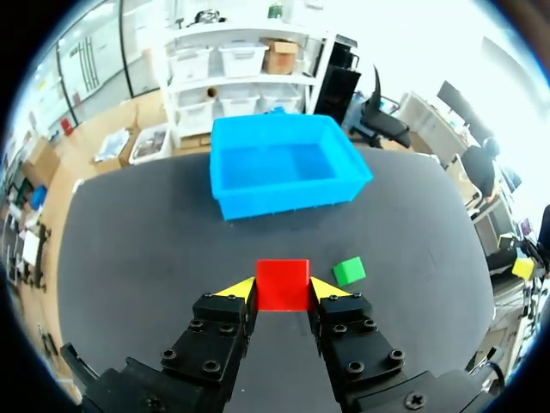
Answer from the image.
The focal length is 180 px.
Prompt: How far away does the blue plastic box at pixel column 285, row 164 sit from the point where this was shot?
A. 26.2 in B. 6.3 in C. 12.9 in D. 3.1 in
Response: C

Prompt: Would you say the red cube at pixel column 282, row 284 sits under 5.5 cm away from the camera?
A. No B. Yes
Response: A

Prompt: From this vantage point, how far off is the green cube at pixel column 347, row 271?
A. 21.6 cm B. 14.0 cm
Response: A

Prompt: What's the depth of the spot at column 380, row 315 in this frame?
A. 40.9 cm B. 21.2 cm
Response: B

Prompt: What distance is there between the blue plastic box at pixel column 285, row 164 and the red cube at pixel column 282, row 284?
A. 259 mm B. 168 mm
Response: A

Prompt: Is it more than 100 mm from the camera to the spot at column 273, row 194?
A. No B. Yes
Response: B

